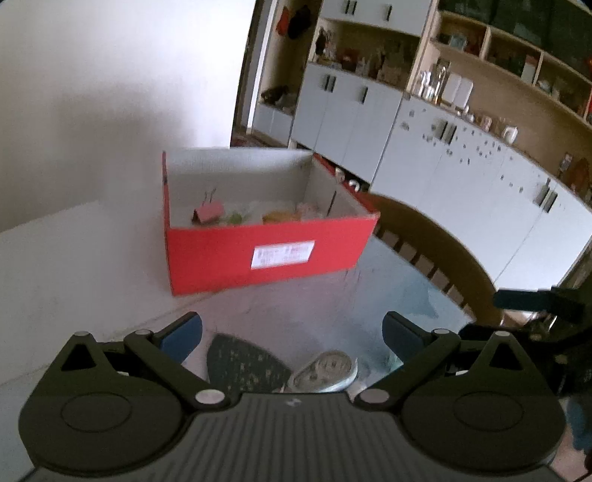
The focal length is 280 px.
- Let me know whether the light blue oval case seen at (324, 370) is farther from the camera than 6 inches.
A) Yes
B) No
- A
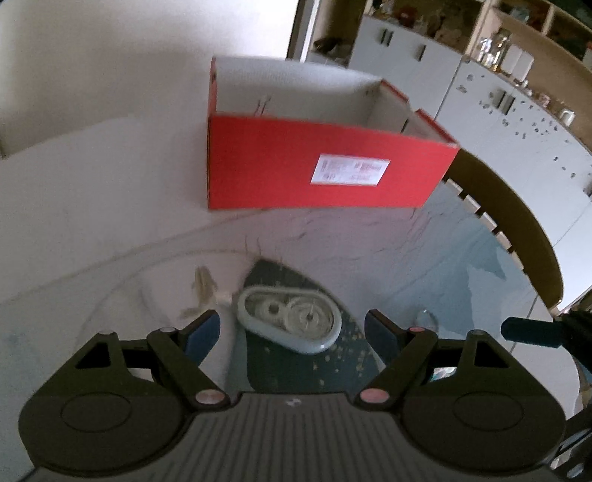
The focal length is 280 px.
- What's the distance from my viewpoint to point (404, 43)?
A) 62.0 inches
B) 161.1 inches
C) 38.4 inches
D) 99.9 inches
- A
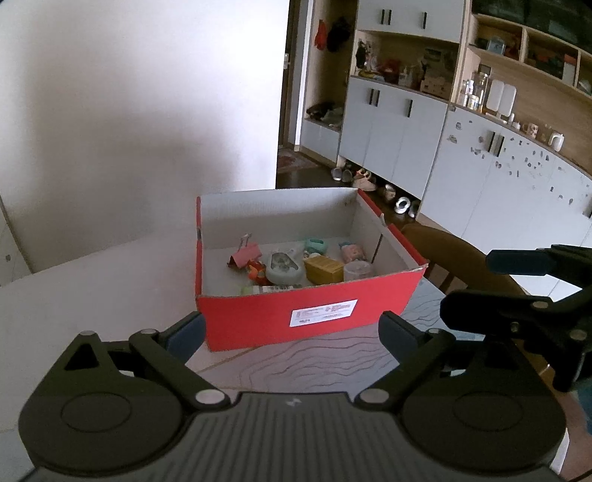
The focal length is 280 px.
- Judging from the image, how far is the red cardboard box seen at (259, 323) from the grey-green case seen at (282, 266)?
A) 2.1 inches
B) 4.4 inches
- B
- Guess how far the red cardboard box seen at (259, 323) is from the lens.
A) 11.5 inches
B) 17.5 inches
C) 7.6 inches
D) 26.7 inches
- A
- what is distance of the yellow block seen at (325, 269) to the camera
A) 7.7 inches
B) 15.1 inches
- B
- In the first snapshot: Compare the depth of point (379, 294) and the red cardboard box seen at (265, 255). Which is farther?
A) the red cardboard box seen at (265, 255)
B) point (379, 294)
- B
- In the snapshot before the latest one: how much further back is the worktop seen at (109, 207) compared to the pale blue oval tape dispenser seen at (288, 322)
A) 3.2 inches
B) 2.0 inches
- B
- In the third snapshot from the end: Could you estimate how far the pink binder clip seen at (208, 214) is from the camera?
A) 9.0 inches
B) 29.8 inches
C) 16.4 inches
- C
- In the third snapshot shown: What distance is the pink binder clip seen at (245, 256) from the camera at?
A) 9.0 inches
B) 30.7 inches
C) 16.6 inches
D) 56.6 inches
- C
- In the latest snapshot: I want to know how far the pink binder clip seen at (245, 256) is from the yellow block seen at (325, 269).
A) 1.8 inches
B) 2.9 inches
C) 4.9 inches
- C
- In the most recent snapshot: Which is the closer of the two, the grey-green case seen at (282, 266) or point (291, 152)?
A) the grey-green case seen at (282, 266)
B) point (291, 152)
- A
